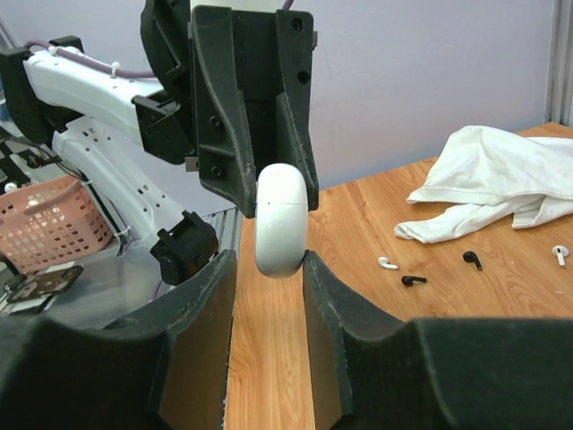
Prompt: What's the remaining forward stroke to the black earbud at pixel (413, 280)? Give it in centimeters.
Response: 15.5 centimeters

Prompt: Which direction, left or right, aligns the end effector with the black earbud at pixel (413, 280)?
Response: Right

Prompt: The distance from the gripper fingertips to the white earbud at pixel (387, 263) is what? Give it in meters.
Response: 0.407 meters

